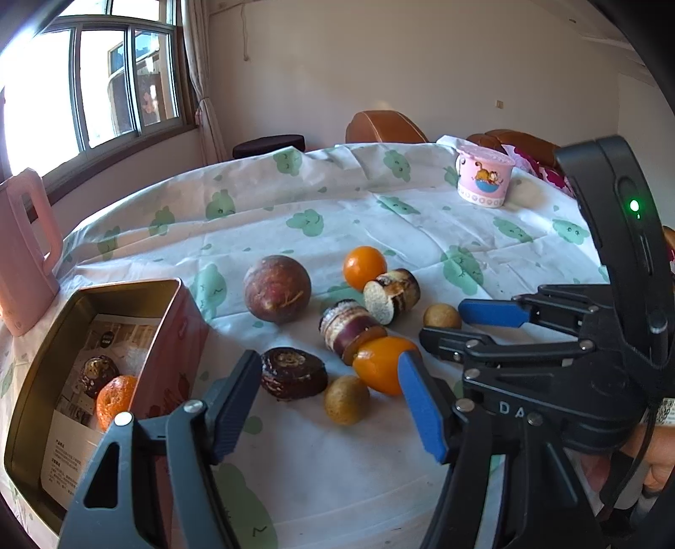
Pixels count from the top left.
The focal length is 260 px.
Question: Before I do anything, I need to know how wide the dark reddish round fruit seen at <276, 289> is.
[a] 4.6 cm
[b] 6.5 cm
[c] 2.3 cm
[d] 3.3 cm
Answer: a

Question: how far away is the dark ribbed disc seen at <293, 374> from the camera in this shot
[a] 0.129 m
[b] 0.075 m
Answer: a

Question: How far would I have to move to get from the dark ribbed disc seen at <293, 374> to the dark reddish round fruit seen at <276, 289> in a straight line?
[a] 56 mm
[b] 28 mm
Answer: a

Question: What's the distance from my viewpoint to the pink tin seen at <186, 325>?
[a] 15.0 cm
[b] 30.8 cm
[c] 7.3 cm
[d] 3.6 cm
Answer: a

